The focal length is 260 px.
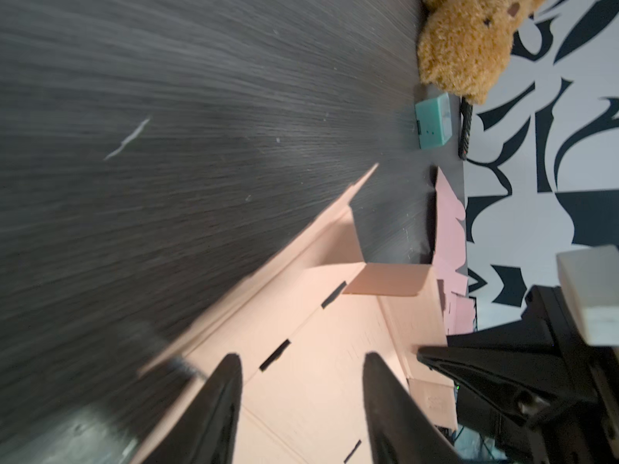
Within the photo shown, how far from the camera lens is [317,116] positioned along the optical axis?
0.629 feet

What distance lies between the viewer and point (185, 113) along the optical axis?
117mm

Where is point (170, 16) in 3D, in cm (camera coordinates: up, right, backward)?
(9.0, -6.2, -11.0)

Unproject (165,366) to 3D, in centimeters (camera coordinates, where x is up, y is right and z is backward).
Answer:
(-5.5, -6.4, -11.5)

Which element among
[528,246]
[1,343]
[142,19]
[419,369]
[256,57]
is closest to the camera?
[1,343]

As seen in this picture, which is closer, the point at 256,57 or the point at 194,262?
the point at 194,262

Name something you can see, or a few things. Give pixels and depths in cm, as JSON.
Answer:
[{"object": "card", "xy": [337, 321], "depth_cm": 17.7}]

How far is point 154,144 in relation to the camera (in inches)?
4.23

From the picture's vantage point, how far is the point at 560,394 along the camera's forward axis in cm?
15.0

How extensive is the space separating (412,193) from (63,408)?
1.185ft

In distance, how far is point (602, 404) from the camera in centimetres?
14.7

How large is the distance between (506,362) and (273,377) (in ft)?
0.470

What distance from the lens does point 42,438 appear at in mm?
85

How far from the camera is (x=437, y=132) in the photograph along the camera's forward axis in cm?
35.5

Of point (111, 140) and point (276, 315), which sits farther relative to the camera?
point (276, 315)

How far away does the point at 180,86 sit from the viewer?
115 mm

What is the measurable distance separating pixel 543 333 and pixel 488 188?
0.578m

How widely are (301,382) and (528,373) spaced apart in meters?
0.134
